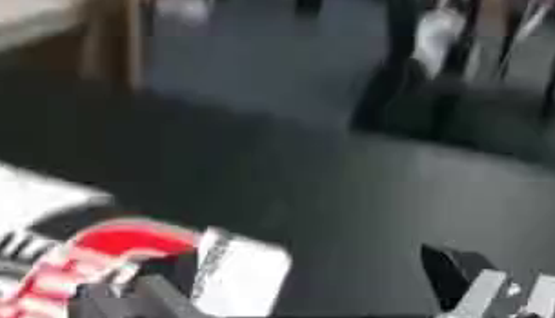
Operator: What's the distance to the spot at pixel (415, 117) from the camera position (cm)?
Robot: 166.4
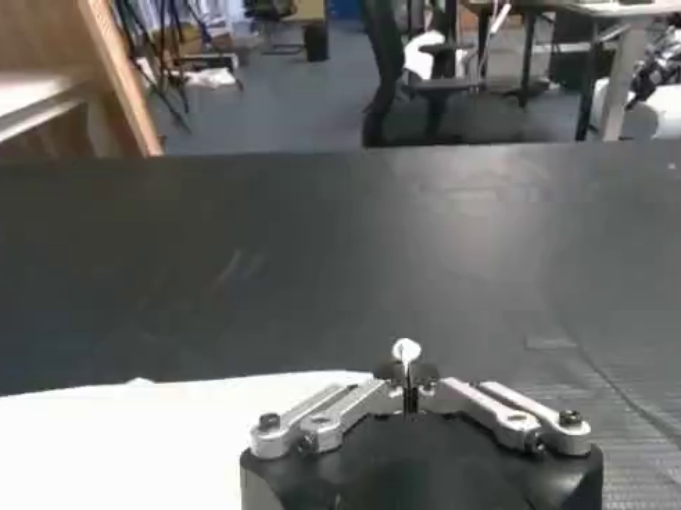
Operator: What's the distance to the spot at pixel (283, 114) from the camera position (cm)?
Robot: 355.7
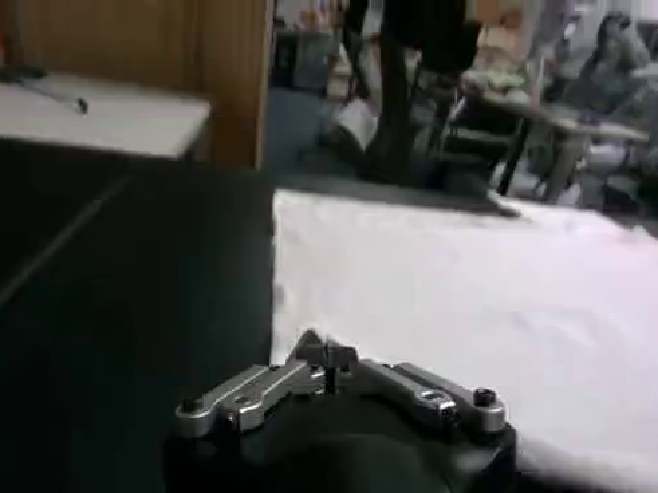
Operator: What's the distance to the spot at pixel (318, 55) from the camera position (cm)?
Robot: 600.0
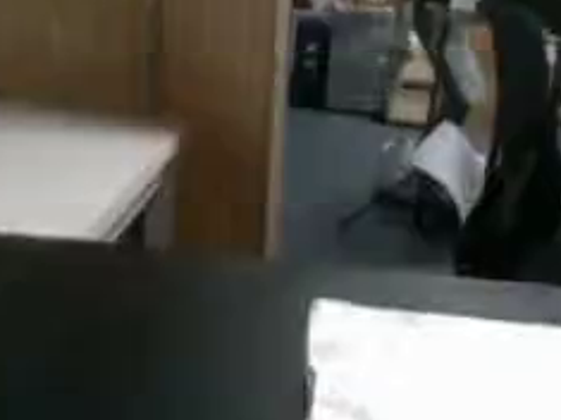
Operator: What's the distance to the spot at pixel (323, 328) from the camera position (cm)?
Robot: 46.3
